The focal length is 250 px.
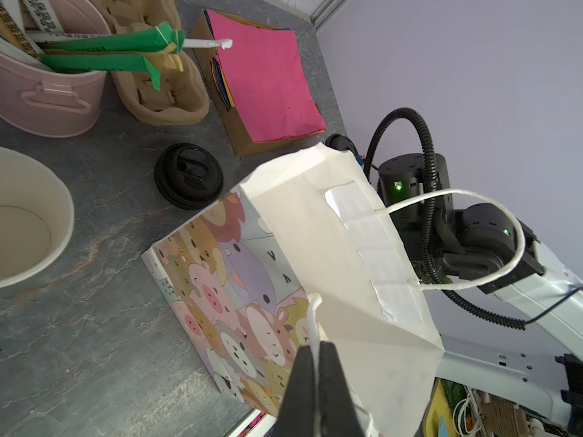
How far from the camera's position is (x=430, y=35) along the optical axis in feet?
1.786

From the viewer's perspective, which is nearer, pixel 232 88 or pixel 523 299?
pixel 523 299

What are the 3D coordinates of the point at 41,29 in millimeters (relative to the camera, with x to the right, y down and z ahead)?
(-235, -167, 255)

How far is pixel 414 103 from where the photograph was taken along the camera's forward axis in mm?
594

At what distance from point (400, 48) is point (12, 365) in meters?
0.804

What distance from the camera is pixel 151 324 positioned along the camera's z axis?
0.325 m

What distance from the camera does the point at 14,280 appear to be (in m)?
0.182

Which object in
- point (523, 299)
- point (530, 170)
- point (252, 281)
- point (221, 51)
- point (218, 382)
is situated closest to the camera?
point (252, 281)

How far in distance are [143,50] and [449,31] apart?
24.09 inches

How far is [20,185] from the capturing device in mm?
221

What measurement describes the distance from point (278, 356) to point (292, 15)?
29.77 inches

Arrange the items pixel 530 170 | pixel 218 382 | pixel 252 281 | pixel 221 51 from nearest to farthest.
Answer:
1. pixel 252 281
2. pixel 218 382
3. pixel 221 51
4. pixel 530 170

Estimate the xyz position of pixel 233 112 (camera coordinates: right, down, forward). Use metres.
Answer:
(-0.092, -0.161, 0.415)

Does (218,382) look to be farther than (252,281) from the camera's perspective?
Yes

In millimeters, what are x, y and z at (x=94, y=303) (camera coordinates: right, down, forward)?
(-217, 88, 296)

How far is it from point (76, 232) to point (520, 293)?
1.526 feet

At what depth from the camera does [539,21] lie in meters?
0.429

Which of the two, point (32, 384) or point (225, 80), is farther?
point (225, 80)

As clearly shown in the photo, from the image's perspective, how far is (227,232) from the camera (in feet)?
0.585

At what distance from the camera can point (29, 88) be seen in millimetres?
231

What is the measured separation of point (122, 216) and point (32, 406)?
18.6 cm

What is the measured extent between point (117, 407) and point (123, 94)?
329 mm

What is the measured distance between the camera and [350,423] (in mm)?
60
